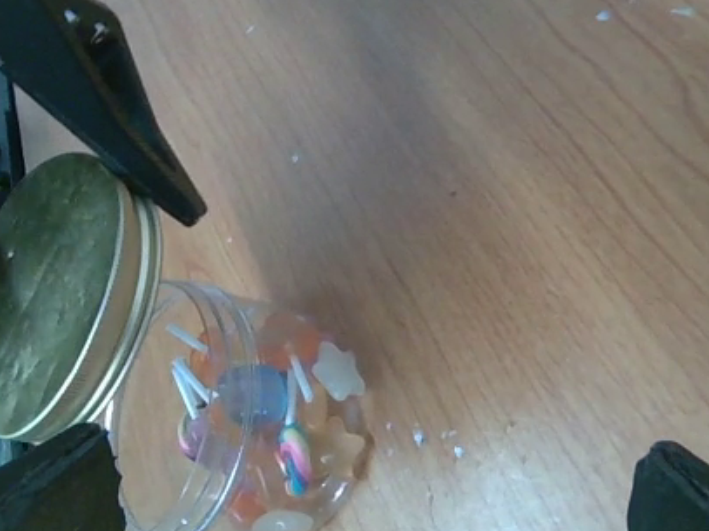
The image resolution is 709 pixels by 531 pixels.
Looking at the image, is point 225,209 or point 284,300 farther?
point 225,209

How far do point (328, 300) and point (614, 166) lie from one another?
115 millimetres

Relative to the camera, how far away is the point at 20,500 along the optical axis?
0.241ft

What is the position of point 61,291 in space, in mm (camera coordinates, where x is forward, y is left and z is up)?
(184, 78, -7)

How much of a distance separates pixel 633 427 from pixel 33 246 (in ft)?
0.572

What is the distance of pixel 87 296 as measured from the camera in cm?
17.4

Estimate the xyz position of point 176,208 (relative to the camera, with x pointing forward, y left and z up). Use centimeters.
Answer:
(19.8, 5.1, 1.7)

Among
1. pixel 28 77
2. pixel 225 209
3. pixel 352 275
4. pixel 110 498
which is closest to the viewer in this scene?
pixel 110 498

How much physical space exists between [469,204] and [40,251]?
13.3cm

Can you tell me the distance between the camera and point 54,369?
0.574 feet

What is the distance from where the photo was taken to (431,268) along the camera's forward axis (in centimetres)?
23.1

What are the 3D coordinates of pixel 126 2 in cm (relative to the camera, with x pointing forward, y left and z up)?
(45.3, 15.4, 17.7)

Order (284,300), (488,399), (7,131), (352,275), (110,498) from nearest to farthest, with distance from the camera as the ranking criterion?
1. (110,498)
2. (488,399)
3. (352,275)
4. (284,300)
5. (7,131)

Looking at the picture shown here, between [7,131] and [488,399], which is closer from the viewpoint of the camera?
[488,399]

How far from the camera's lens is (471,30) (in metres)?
0.242

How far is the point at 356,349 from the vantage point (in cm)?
24.5

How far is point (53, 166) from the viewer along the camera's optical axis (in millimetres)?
207

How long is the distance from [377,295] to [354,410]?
41mm

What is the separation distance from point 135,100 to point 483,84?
11.5cm

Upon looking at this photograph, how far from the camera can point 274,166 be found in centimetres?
30.2

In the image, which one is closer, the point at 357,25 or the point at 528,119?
the point at 528,119

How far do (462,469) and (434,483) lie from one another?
1.1 centimetres

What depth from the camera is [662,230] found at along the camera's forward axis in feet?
0.593
